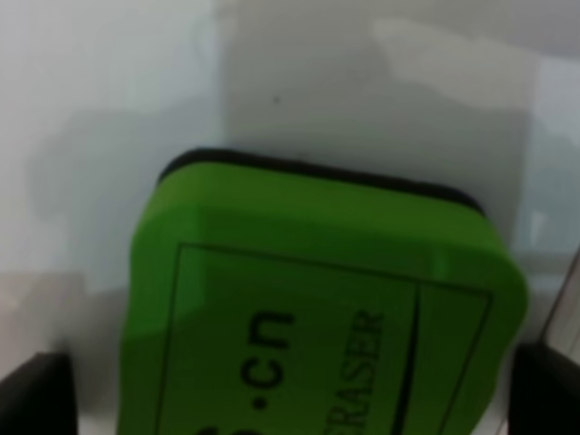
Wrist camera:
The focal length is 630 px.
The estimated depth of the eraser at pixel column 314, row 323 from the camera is 9.0 centimetres.
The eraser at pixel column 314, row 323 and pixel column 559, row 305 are 4.8 centimetres apart.
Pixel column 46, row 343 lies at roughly 12.0 centimetres from the camera.
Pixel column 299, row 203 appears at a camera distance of 8.7 centimetres.
